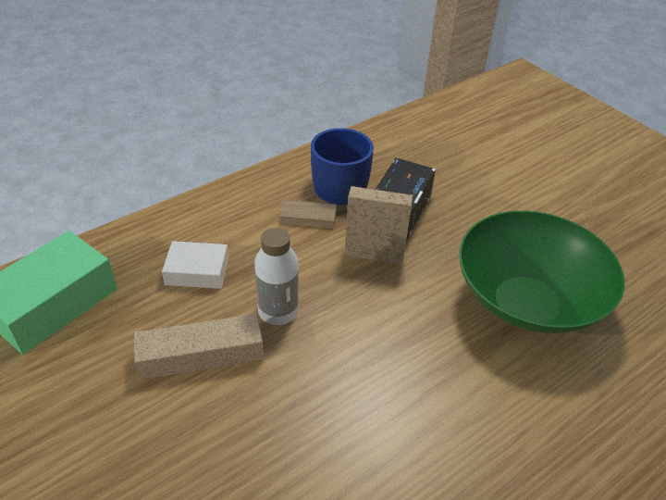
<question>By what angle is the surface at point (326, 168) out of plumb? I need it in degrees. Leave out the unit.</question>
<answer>1</answer>
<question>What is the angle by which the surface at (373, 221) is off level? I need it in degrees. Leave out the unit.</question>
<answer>90</answer>
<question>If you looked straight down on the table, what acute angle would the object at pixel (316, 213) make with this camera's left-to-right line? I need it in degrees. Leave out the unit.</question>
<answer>6</answer>
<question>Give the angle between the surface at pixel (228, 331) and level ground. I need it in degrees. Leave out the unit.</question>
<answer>0</answer>
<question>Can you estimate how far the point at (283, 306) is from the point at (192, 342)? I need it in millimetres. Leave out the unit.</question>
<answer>106</answer>
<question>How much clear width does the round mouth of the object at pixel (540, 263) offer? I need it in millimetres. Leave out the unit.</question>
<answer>177</answer>
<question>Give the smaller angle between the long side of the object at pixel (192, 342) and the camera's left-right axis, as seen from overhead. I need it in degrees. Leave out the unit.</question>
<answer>13</answer>
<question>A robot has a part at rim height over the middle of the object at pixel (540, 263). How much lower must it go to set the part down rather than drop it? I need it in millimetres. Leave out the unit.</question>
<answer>62</answer>
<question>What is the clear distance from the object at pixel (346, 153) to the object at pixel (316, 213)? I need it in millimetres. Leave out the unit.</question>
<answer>13</answer>
